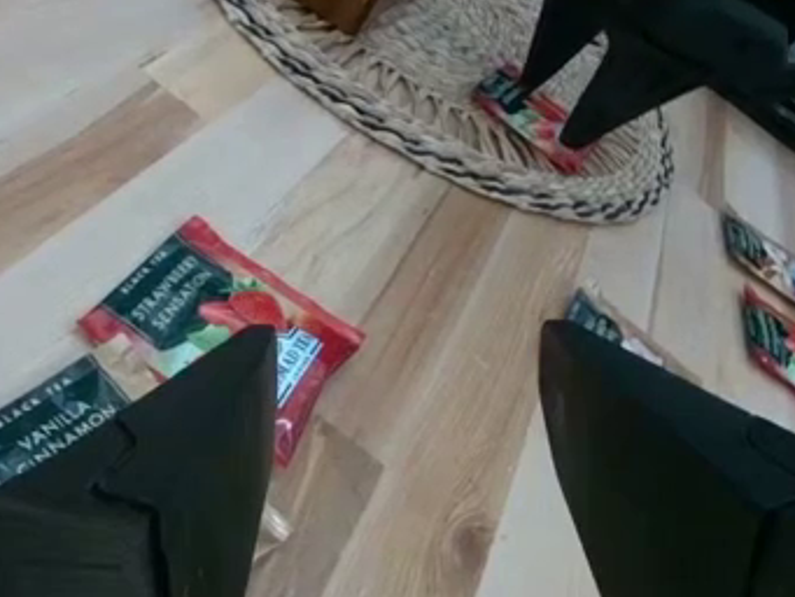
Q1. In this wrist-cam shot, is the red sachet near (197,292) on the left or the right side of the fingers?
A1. left

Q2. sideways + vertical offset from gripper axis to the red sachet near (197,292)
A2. left by 61 mm, down by 52 mm

